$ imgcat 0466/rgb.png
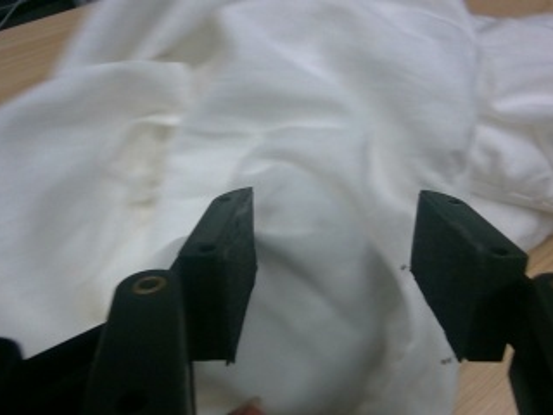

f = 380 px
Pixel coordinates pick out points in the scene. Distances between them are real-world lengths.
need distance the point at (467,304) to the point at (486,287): 0.6cm
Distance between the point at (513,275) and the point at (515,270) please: 0.1cm
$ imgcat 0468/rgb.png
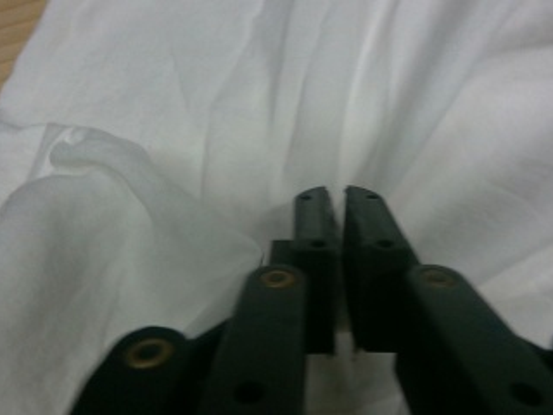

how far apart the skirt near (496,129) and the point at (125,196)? 13.1cm
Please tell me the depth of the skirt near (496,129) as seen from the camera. 12.7cm
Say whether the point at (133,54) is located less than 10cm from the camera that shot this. No
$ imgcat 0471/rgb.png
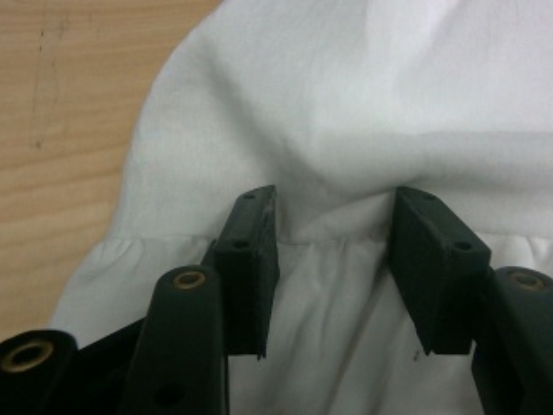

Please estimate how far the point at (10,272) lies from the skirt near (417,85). 13.9cm
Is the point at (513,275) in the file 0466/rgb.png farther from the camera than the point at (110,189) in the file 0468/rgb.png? No
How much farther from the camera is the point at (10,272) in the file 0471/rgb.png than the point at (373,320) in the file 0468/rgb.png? 3.6cm
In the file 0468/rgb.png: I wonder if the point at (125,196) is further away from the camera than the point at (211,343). Yes
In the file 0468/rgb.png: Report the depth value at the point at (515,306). 10.5cm
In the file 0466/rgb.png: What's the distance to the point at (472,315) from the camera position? 7.5cm
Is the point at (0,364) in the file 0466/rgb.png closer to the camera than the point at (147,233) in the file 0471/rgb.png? Yes
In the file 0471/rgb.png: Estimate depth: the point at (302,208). 10.5cm
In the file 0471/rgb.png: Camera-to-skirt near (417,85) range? 12.2cm
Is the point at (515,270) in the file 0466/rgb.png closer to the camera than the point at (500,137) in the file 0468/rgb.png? Yes
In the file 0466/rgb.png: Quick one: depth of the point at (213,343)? 8.1cm
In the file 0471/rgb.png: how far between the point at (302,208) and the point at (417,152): 3.7cm
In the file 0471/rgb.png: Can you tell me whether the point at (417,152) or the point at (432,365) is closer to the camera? The point at (432,365)
